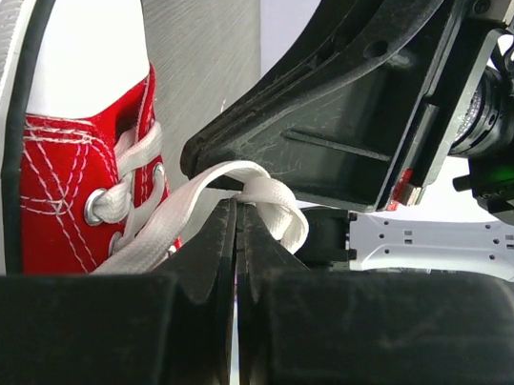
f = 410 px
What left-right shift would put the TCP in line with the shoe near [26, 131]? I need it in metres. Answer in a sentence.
The TCP must translate sideways to align with the shoe near [26, 131], by 0.043 metres left.
